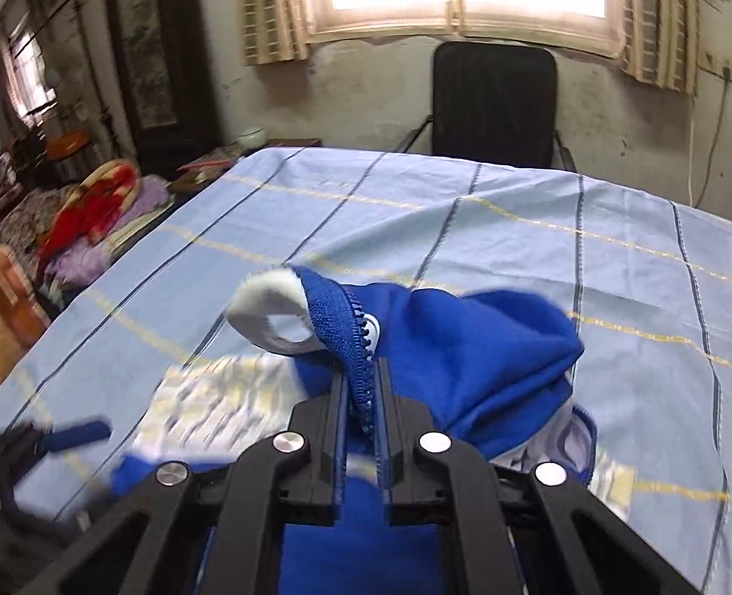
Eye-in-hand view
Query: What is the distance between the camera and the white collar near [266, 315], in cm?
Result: 14 centimetres
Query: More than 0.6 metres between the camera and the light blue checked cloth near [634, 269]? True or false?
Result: False
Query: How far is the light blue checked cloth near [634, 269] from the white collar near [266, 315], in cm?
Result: 40 centimetres
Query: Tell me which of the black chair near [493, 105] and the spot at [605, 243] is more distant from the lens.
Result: The black chair near [493, 105]
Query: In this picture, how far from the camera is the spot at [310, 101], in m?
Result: 1.36 metres
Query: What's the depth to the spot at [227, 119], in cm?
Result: 156 centimetres
